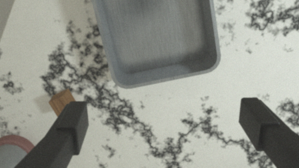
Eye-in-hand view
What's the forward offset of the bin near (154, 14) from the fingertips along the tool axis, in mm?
About 334 mm along the axis.
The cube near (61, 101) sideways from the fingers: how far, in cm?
Close to 15.0 cm to the left.
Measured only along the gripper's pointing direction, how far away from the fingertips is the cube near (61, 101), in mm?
300 mm from the fingertips.
